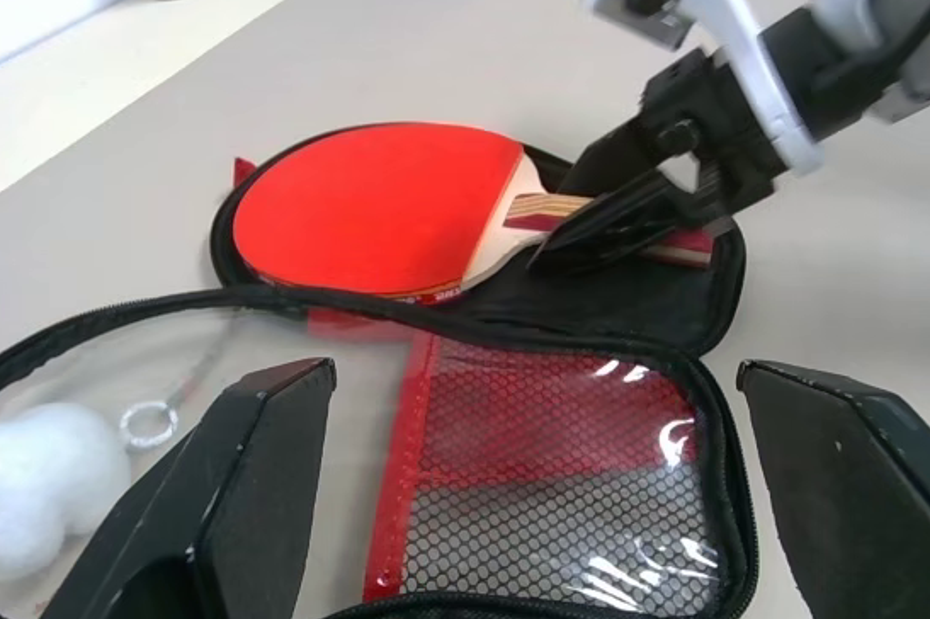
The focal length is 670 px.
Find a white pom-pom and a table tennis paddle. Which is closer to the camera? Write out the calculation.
White pom-pom: pixel (33, 478), depth ≈ 22.1 cm
Table tennis paddle: pixel (410, 211), depth ≈ 35.2 cm
Depths: 22.1 < 35.2
Closer to the camera: white pom-pom
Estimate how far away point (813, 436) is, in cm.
8.3
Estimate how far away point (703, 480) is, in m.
0.235
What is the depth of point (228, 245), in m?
0.352
